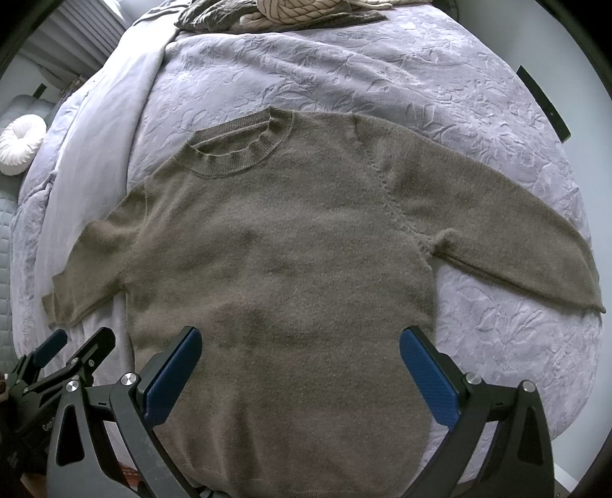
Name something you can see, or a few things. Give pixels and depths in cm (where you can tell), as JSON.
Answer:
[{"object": "olive-brown knit sweater", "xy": [275, 249], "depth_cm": 23.2}, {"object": "round white cushion", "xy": [19, 145]}, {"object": "lilac embossed bedspread", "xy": [382, 64], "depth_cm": 21.7}]

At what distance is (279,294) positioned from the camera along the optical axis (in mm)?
222

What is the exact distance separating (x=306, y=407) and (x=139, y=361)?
0.774 feet

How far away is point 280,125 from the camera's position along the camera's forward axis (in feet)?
0.808

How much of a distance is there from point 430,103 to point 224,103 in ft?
0.888

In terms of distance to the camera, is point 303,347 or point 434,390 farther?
point 303,347

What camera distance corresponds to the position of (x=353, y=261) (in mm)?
215

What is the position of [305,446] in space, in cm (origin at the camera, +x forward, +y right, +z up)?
(18.1, 0.3, -18.8)

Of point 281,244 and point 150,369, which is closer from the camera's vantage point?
point 150,369

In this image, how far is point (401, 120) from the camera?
21.0 cm

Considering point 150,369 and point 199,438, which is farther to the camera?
point 199,438

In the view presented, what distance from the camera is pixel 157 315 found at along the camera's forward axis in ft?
0.818

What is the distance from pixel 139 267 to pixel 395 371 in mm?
322

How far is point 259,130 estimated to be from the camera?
0.254 m

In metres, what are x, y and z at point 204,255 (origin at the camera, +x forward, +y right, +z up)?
(0.244, -0.108, 0.003)

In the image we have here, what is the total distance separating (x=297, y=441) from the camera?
0.185 meters

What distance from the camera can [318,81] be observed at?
0.233m

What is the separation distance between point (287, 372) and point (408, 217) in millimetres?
186
